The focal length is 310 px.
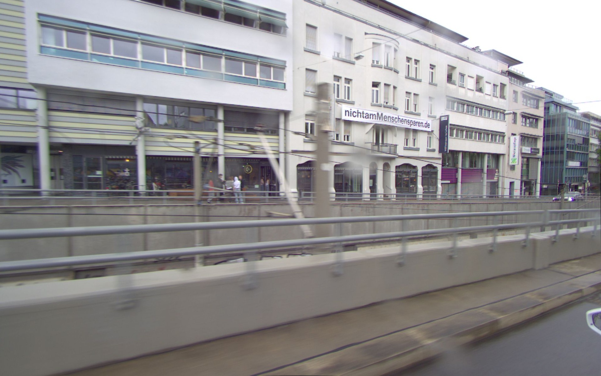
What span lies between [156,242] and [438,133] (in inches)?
1290

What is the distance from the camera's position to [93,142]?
756 inches

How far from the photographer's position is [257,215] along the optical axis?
1170 centimetres

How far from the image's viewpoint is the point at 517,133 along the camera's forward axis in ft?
155

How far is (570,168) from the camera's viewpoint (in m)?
63.0

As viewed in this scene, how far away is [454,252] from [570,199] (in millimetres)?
32197

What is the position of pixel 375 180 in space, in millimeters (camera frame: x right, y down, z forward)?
(6993, -900, 29774)

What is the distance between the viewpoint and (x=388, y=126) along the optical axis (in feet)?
99.5

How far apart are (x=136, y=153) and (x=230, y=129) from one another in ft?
21.0

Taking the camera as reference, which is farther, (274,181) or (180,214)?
(274,181)

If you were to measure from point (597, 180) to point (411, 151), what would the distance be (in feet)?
242

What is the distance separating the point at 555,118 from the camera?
59786mm

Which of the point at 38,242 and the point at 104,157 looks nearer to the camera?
the point at 38,242

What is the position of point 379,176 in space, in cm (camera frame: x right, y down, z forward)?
(739, -127, 2975)

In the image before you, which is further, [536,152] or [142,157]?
[536,152]

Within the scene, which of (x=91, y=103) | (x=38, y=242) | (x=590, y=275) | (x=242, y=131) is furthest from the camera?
(x=242, y=131)

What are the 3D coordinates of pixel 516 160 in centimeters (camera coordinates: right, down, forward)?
(3297, -435, 4765)

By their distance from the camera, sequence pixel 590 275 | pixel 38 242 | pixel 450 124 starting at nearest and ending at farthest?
pixel 590 275, pixel 38 242, pixel 450 124

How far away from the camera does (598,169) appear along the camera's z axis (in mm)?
73690

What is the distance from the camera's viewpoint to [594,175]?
72478mm

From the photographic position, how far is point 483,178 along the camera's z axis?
42280mm

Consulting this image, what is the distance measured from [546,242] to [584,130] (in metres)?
84.5

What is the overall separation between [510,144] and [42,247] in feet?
172
